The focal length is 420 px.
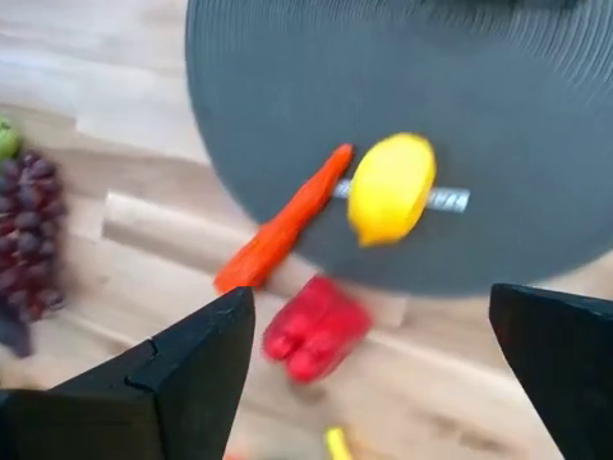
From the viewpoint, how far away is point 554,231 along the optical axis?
246 mm

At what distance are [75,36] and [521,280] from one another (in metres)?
0.42

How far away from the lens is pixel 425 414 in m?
0.28

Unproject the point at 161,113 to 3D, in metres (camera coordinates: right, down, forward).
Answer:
(-0.120, -0.098, 0.355)

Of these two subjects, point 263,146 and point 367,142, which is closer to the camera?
point 367,142

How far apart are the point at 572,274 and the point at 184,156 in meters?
0.30

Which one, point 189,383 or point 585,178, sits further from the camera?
point 585,178

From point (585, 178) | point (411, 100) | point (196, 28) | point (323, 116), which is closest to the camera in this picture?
point (585, 178)

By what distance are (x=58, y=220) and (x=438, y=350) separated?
14.19 inches

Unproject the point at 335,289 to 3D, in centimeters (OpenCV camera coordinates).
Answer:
(2.1, 4.1, 28.9)

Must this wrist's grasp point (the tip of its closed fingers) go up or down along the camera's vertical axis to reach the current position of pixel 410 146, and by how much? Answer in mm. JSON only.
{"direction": "up", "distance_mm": 69}

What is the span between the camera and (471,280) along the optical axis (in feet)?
0.88

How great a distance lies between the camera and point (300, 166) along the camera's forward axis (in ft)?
1.01

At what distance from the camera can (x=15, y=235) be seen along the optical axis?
0.39 metres

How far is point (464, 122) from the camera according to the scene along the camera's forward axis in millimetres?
263

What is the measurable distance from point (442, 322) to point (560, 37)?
0.634ft

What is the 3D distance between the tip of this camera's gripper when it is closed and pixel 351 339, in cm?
16.2

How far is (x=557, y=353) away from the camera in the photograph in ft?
0.25

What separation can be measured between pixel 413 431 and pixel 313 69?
0.27 metres

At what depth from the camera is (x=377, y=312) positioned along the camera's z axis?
0.963 ft

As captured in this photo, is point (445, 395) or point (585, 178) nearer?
point (585, 178)

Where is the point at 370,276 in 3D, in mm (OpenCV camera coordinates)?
(47, 33, 294)

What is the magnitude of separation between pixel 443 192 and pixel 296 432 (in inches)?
8.48

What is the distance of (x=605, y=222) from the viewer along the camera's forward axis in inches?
9.27

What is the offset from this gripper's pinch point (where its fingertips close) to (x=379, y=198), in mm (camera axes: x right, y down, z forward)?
(25, -37, 135)

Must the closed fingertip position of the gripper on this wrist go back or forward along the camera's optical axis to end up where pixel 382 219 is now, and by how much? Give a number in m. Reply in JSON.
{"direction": "forward", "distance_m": 0.137}

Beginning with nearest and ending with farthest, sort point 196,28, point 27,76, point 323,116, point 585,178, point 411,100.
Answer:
point 585,178, point 411,100, point 323,116, point 196,28, point 27,76
